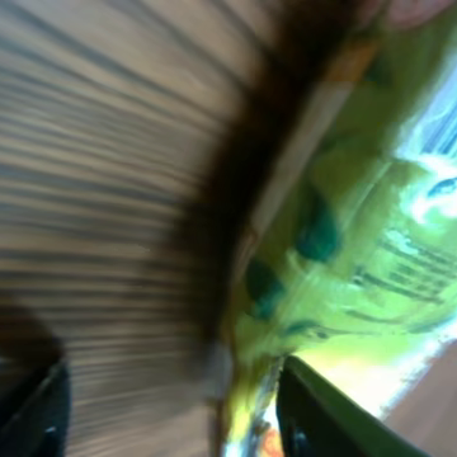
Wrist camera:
- How much should the end effector move right or left, up or down, and forward or back to get to the green packet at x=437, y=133? (in centimeters)
- right by 4.7 cm, up by 5.6 cm, forward by 0.0 cm
